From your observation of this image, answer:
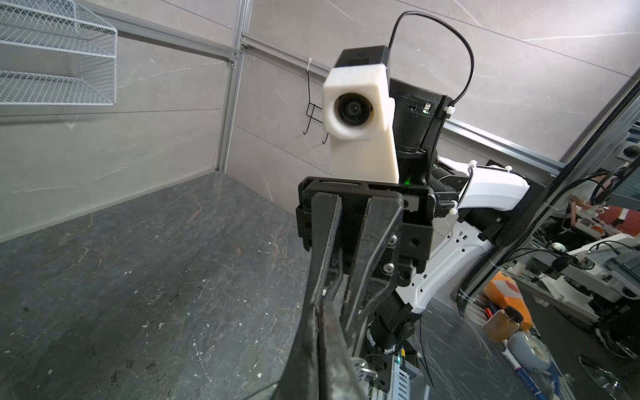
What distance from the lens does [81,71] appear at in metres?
0.448

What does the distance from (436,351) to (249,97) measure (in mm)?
942

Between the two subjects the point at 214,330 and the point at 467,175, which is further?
the point at 214,330

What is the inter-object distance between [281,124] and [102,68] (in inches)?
19.15

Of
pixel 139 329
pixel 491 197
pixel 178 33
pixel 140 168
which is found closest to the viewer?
pixel 491 197

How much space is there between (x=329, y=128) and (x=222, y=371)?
0.457m

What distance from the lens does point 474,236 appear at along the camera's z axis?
1.372ft

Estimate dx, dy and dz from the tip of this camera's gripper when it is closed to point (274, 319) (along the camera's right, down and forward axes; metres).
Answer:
(-0.101, 0.221, 0.406)

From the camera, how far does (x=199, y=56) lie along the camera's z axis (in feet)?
2.232

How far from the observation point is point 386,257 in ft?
0.495

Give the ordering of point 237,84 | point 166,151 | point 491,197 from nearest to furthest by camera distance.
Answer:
1. point 491,197
2. point 166,151
3. point 237,84

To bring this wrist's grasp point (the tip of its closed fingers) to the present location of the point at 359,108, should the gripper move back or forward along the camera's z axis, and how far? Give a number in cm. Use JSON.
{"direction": "forward", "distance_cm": 3.0}

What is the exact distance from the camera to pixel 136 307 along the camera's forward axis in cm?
42.6

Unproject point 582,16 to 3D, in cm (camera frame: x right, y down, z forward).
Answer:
(57.1, -35.0, 48.4)

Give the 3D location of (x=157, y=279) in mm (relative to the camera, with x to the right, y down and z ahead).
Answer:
(-351, 182, 482)

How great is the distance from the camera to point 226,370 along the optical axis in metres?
0.395

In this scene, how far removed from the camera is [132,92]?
0.562 m

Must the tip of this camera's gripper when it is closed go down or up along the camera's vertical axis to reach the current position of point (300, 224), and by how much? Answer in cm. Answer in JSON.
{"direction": "up", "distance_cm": 2.2}

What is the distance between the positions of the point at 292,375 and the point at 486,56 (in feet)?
2.454

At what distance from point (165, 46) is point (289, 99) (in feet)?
1.196

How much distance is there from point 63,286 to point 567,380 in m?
1.231

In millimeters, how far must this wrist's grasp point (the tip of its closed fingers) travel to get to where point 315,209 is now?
64

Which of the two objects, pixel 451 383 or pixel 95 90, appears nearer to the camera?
pixel 95 90

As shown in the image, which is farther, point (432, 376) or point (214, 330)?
point (432, 376)

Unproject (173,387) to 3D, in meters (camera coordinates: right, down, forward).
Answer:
(-0.232, 0.295, 0.355)

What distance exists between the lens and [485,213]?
41.0 cm

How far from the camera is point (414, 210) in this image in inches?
6.25
